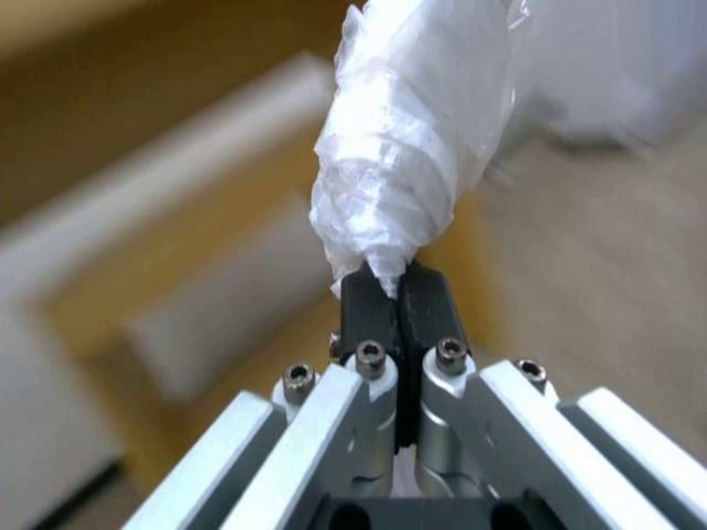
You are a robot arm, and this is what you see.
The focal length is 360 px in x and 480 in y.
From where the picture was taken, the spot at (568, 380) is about 56 centimetres away.
